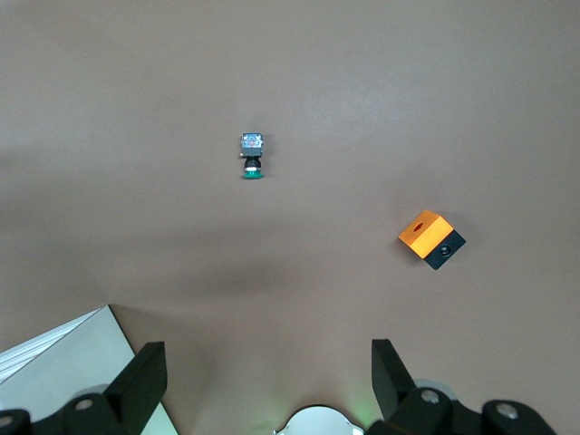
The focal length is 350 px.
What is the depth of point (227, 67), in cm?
61.9
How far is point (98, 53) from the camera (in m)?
0.622
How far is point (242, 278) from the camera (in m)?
0.686
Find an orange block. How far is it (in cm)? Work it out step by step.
Pixel: (430, 228)
Endpoints: (410, 248), (442, 216)
Size in pixels = sqrt((442 - 410)^2 + (248 - 216)^2) = 45 px
Actual size ≈ 7.3 cm
Distance = focal length * actual size / size in pixels = 350 * 7.3 / 45 = 56.8 cm
